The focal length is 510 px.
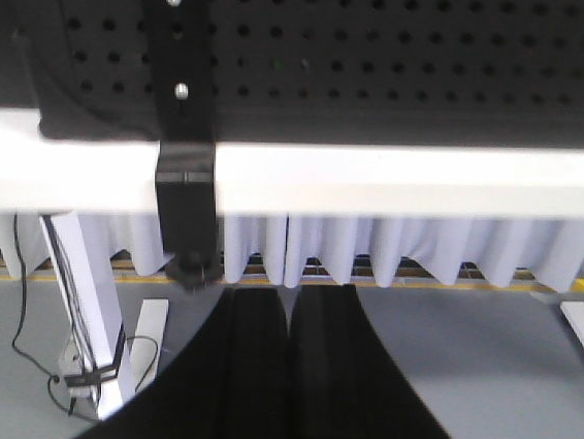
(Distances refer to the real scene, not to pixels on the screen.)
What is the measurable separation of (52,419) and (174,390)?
1123 millimetres

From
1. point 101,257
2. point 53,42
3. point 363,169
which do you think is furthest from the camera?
point 101,257

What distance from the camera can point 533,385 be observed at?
1.18 meters

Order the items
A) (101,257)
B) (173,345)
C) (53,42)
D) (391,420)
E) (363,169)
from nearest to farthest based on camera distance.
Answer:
(391,420), (53,42), (363,169), (101,257), (173,345)

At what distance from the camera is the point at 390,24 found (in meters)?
0.25

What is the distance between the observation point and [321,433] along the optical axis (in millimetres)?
72

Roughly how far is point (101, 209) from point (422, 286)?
3.942 ft

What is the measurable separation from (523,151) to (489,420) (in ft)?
3.16

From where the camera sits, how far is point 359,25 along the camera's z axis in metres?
0.25

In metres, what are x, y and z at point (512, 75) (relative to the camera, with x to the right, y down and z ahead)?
(0.120, -0.078, 0.275)

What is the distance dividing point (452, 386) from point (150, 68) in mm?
1095

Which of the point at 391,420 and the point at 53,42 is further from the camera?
the point at 53,42

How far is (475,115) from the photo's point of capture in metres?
0.29

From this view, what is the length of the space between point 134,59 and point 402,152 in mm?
158

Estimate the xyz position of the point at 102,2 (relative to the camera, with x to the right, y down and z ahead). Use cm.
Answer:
(-9.0, -10.4, 23.8)

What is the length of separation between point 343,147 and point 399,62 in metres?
0.06

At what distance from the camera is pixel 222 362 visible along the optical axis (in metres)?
0.09

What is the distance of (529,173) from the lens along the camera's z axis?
29.9 cm

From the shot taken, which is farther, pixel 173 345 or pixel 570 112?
pixel 173 345

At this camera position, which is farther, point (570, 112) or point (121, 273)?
point (121, 273)

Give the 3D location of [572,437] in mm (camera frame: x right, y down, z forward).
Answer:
(580, 451, 1088)

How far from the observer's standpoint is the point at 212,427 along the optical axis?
2.71 inches

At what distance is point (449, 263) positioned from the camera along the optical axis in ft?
4.32
